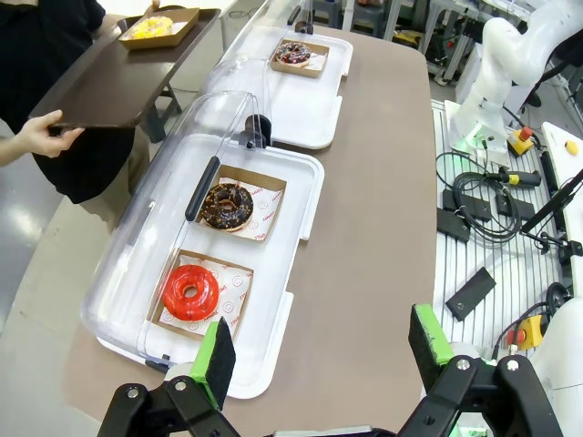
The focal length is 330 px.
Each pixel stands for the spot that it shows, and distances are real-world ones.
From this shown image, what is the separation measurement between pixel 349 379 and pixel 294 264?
214 millimetres

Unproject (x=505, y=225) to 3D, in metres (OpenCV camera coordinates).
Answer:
(0.605, 0.006, 0.797)

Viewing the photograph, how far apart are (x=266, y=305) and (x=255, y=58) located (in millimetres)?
652

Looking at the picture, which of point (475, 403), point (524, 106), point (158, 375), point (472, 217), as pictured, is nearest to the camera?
point (475, 403)

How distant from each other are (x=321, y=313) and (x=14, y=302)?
1.700m

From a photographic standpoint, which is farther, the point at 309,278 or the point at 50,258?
the point at 50,258

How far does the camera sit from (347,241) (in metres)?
0.591

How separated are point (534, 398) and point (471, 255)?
31.02 inches

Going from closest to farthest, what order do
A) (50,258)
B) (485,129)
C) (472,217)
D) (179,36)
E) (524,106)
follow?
1. (179,36)
2. (472,217)
3. (485,129)
4. (50,258)
5. (524,106)

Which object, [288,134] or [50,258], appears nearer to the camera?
[288,134]

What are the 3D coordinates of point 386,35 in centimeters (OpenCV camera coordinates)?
(66.4, -129.3, 196.4)

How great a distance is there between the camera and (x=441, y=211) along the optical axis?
30.97 inches

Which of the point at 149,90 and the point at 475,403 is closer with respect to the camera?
the point at 475,403

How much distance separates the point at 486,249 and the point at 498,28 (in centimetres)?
60.4

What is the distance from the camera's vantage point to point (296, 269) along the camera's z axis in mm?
562

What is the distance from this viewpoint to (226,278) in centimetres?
53.3

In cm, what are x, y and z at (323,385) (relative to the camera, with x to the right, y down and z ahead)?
(5.2, 25.4, 47.3)

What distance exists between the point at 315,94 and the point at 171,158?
0.375 meters

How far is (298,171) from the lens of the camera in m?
0.641

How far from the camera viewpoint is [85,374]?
0.440m

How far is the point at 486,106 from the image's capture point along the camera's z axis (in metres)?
0.800

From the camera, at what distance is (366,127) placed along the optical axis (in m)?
0.730

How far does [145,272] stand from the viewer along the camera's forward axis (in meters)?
0.530
